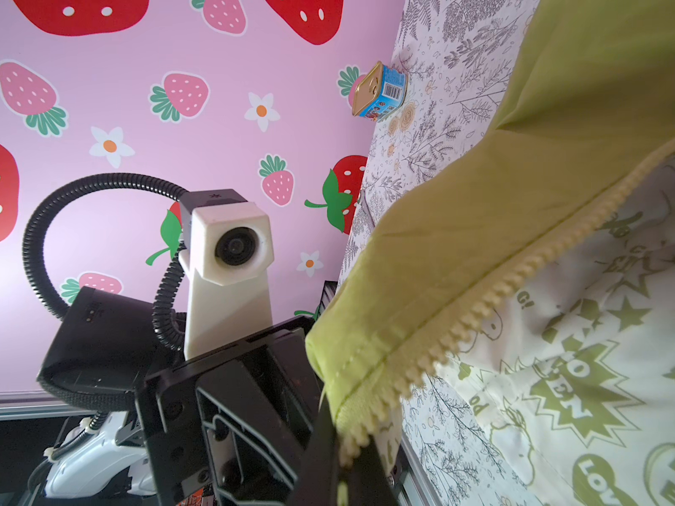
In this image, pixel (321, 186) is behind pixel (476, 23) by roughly 29.9 cm.
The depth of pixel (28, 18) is 40.9 cm.
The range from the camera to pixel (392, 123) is 47.5 cm.
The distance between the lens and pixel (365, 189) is 54.4 cm.
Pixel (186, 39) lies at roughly 46.6 cm from the camera.
